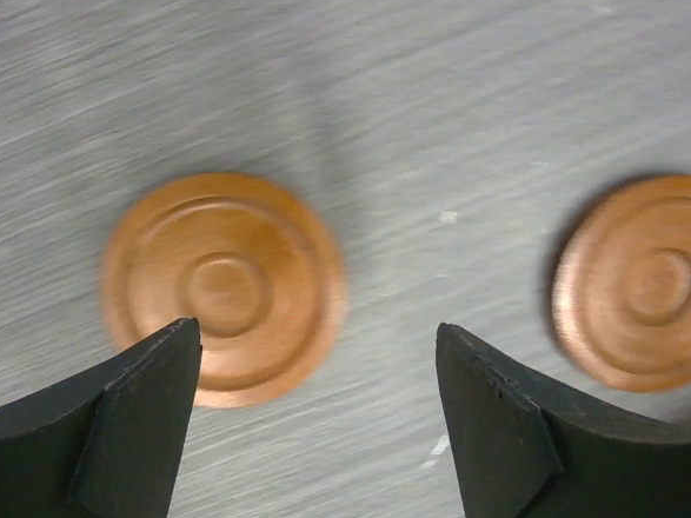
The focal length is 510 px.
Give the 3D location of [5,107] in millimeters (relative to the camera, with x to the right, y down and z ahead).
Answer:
(-143, -63, 207)

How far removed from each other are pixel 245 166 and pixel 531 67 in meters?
0.135

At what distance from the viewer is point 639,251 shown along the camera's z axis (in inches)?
9.75

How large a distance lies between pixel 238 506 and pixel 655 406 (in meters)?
0.229

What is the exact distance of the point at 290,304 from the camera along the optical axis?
0.761ft

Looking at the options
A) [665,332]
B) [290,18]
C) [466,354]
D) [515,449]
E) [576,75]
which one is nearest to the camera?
[515,449]

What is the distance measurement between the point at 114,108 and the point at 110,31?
0.101ft

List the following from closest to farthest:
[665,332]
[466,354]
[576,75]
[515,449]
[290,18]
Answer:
[515,449] < [466,354] < [290,18] < [576,75] < [665,332]

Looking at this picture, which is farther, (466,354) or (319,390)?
(319,390)

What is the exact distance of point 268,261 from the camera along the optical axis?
227 millimetres

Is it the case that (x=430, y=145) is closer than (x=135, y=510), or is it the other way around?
(x=135, y=510)

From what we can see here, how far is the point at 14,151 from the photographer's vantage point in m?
0.211

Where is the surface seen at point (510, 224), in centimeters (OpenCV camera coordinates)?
(7.8, -1.6, 24.5)

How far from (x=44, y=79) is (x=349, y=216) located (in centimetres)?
14.1

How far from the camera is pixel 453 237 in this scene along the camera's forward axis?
0.243 metres

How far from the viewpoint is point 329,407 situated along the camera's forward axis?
255 mm

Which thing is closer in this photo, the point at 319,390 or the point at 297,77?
the point at 297,77

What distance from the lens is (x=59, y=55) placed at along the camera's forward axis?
0.674 ft

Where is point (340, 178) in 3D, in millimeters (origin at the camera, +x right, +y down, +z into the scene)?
(-2, -36, 231)

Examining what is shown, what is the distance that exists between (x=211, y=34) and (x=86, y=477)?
0.612 feet

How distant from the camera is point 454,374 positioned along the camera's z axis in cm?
12.6

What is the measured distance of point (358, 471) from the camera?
265mm

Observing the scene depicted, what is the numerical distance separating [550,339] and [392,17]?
0.172 m
